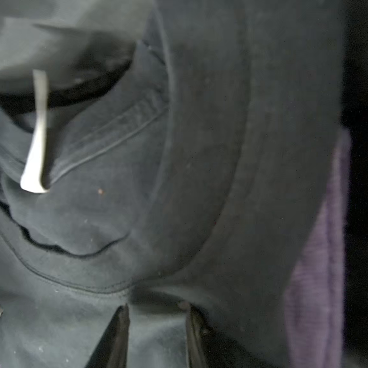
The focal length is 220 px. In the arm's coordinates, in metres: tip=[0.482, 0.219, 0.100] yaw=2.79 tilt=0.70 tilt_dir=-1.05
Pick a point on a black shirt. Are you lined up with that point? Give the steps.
Black shirt: at (121, 231)
Where the gripper would land if lowered straight down: (153, 315)
Gap right in the picture ≈ -0.013 m
Gap up in the picture ≈ 0.035 m
Picture right, in the arm's axes = (cos(yaw), sin(yaw)) = (cos(2.79), sin(2.79)) = (-0.939, 0.344)
Picture up, in the arm's axes = (-sin(yaw), cos(yaw)) = (-0.344, -0.939)
Move = gap right · picture right + gap up · picture up = -0.013 · (-0.939, 0.344) + 0.035 · (-0.344, -0.939) = (0.000, -0.037) m
New position = tip + move = (0.482, 0.219) + (0.000, -0.037) = (0.482, 0.182) m
Length of the move = √(0.000² + (-0.037)²) = 0.037 m
Lined up (within 0.02 m)? 0.037 ≥ 0.02, so no
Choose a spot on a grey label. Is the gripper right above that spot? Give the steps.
Grey label: at (36, 148)
Where the gripper would land if lowered straight down: (153, 315)
Gap right in the picture ≈ -0.057 m
Gap up in the picture ≈ 0.071 m
Picture right, in the arm's axes = (cos(yaw), sin(yaw)) = (cos(2.79), sin(2.79)) = (-0.939, 0.344)
Picture up, in the arm's axes = (-sin(yaw), cos(yaw)) = (-0.344, -0.939)
Move = gap right · picture right + gap up · picture up = -0.057 · (-0.939, 0.344) + 0.071 · (-0.344, -0.939) = (0.029, -0.086) m
New position = tip + move = (0.482, 0.219) + (0.029, -0.086) = (0.511, 0.133) m
Length of the move = √(0.029² + (-0.086)²) = 0.091 m
Lined up (within 0.02 m)? 0.091 ≥ 0.02, so no
